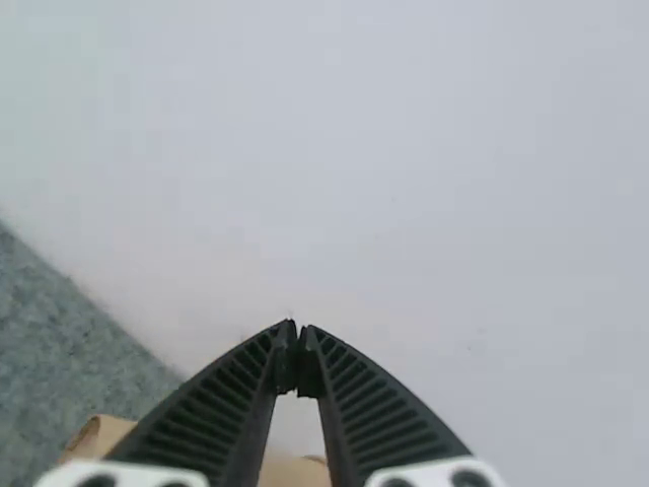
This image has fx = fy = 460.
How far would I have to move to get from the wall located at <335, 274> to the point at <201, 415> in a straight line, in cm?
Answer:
13.6 centimetres.
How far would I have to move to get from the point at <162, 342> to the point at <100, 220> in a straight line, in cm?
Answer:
6.9 centimetres.
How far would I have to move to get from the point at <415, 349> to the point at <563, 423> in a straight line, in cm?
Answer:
9.0 centimetres.
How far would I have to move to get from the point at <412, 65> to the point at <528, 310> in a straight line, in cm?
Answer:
12.7 centimetres.
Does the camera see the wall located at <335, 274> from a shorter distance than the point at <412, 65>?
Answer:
No.
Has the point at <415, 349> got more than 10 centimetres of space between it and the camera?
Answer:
Yes.
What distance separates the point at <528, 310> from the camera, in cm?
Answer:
22.2 centimetres.
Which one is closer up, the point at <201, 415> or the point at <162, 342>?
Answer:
The point at <201, 415>.
